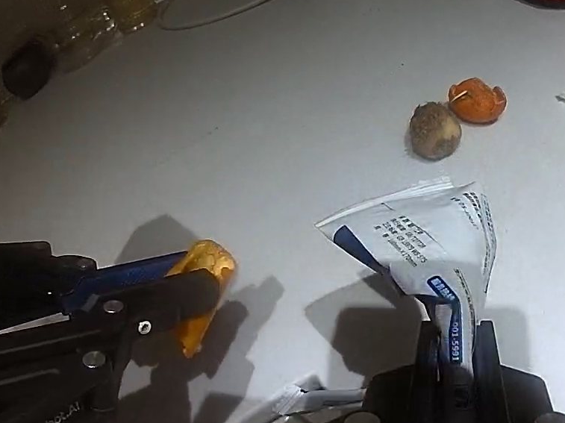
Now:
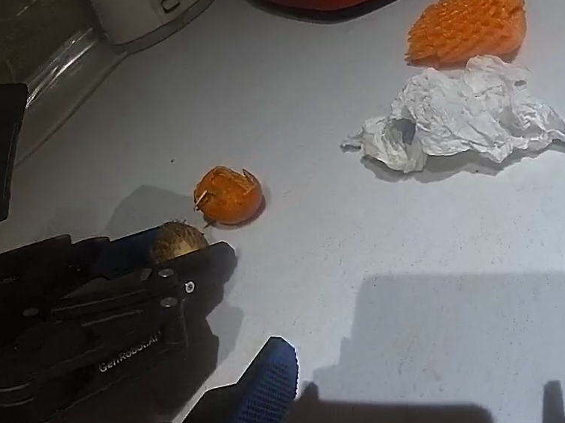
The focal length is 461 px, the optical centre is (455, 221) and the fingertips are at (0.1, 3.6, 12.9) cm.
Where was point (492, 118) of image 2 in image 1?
out of view
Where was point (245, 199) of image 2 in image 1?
[493, 107]
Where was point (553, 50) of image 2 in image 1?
out of view
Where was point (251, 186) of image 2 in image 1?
[500, 100]
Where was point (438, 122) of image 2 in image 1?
out of view
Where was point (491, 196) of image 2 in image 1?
out of view
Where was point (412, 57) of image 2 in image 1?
out of view
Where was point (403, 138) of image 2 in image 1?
out of view
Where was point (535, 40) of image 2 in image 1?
out of view
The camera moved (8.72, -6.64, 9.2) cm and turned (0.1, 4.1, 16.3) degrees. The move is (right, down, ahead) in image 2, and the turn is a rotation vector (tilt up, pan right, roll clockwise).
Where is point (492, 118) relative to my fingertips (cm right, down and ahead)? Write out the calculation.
In image 1: out of view, so can't triangulate
Estimated depth ≈ 21.5 cm
Right of the camera = (x - centre x) × depth / focal length = (492 - 455) × 21.5 / 461 = 1.7 cm
Down from the camera = (y - centre y) × depth / focal length = (118 - 221) × 21.5 / 461 = -4.8 cm
Offset = (right, down, depth) - fingertips = (1.7, -4.8, 21.5) - (0.1, 3.6, 12.9) = (1.6, -8.4, 8.6) cm
Would closing now pinch that exact spot? no
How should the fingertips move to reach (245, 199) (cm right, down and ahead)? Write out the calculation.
In image 1: (493, 107)
Lens distortion: too large to triangulate
Estimated depth ≈ 21.3 cm
Right of the camera ≈ -10.5 cm
Down from the camera ≈ -1.1 cm
Offset = (right, down, depth) - fingertips = (-10.5, -1.1, 21.3) - (0.1, 3.6, 12.9) = (-10.6, -4.7, 8.4) cm
Would closing now pinch that exact spot? no
